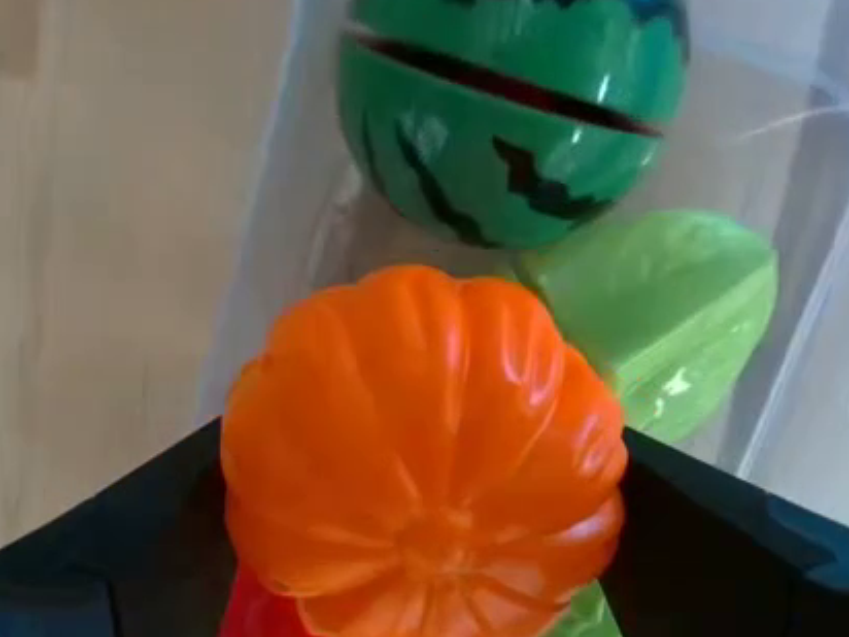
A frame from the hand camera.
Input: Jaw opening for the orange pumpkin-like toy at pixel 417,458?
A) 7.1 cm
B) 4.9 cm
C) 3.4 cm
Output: B
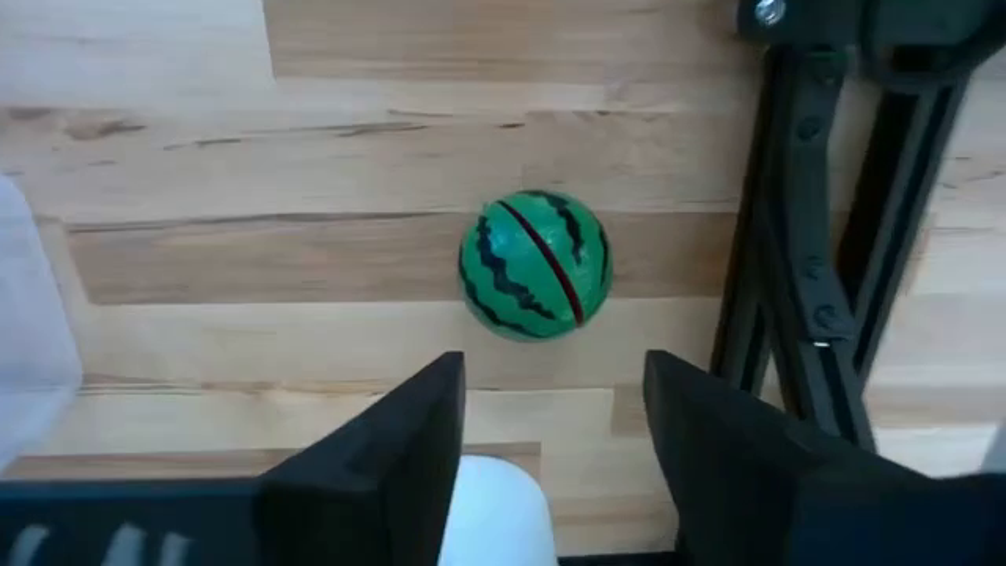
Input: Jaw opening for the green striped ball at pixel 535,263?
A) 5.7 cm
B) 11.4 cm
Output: A
